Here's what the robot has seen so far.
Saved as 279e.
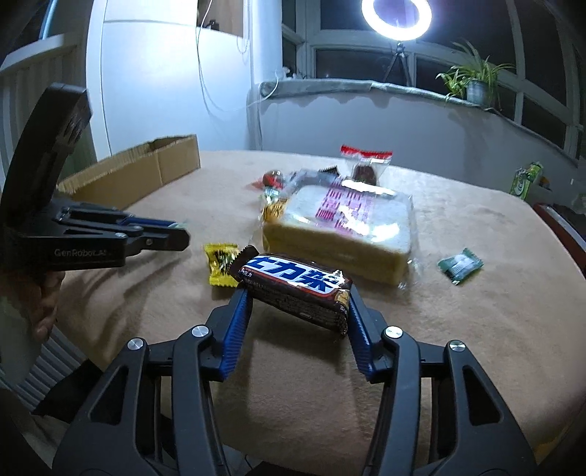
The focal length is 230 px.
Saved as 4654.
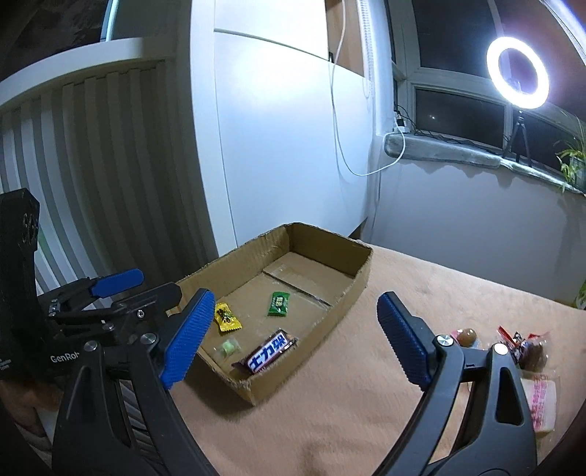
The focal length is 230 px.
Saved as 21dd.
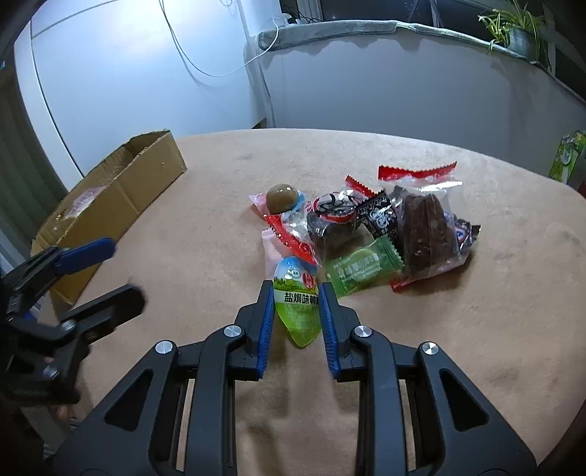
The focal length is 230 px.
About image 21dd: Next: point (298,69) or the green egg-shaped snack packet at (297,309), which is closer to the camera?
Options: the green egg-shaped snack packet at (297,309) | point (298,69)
the green egg-shaped snack packet at (297,309)
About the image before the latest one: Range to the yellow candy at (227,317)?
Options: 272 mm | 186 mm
272 mm
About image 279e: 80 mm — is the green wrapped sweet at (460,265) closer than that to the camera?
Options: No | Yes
No
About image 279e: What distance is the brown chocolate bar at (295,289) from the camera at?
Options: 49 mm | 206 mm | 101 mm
101 mm
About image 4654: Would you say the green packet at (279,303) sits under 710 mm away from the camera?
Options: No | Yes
Yes
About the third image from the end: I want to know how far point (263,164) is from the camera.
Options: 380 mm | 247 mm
380 mm
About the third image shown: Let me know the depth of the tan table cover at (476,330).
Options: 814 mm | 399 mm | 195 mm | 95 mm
95 mm
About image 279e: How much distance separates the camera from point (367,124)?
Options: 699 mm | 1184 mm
699 mm
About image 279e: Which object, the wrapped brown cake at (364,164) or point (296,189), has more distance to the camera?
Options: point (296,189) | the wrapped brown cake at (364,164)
the wrapped brown cake at (364,164)
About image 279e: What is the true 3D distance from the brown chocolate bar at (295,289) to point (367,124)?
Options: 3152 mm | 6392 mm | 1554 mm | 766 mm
766 mm
